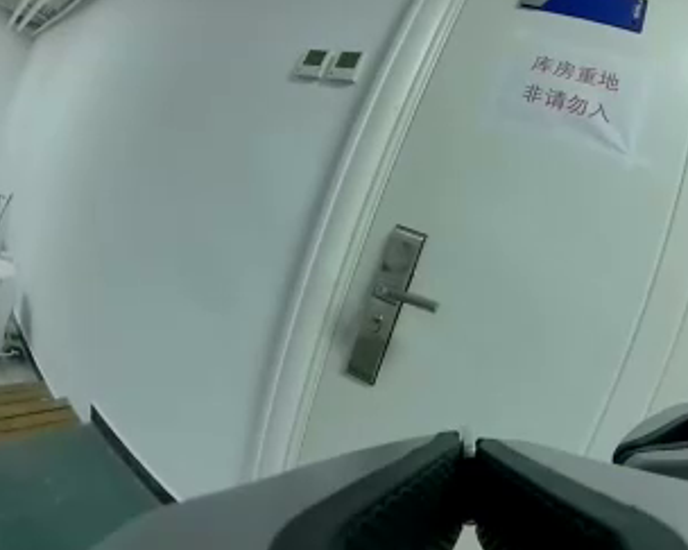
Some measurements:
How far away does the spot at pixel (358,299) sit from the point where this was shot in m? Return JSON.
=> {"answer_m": 0.714}
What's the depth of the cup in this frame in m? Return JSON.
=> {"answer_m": null}
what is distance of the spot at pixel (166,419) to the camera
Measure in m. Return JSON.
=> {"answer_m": 1.055}
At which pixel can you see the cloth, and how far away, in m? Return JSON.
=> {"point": null, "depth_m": null}
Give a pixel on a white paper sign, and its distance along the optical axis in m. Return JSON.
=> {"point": [571, 93], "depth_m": 0.499}
